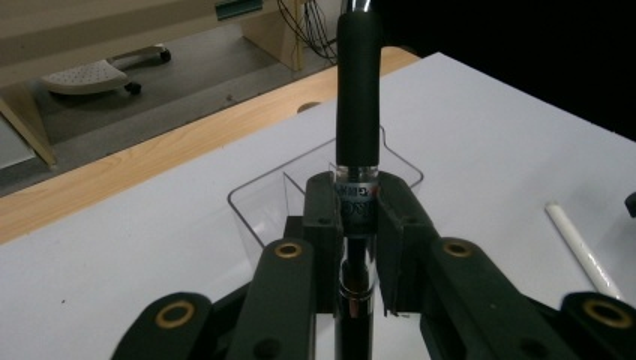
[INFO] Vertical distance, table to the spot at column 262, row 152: 0mm.
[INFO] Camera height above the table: 257mm.
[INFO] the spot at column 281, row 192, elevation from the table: 78mm.
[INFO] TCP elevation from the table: 169mm.
